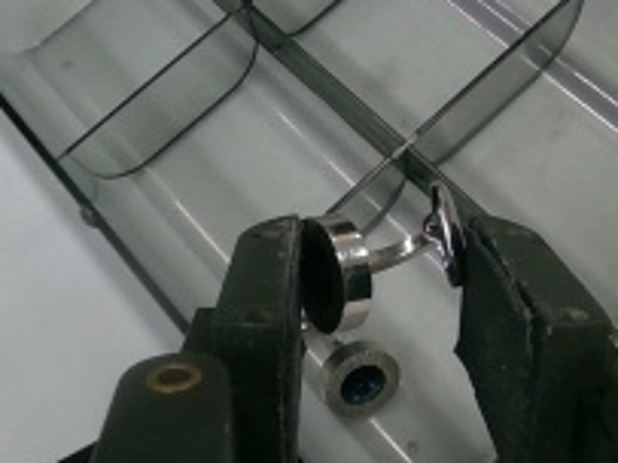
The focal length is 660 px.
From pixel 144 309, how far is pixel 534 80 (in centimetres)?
11.9

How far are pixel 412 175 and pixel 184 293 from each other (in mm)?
65

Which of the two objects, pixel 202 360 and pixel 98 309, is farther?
pixel 98 309

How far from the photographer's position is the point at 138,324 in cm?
17.4

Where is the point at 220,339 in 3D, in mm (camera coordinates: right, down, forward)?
(-9, 12, 72)

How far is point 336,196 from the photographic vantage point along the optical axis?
173 mm

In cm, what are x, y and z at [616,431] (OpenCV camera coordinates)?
(3.0, 1.9, 6.2)

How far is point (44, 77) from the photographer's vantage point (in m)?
0.208

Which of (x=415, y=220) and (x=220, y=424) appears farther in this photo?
(x=415, y=220)

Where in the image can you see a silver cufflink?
[391,254]

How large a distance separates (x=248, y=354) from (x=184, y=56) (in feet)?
0.377

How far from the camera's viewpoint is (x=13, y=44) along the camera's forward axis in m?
0.216

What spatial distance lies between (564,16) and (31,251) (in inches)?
6.03

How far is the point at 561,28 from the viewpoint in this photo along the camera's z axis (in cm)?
16.2

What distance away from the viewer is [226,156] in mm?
184

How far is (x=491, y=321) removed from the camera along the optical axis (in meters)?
0.083

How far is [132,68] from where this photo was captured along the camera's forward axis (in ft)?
0.663

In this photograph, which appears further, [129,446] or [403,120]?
[403,120]
